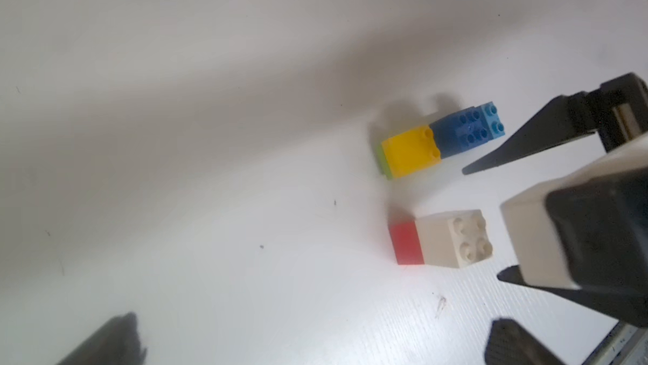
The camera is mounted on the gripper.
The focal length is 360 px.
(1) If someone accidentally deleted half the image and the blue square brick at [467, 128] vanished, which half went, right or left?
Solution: right
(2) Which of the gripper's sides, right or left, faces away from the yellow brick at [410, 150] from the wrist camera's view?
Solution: left
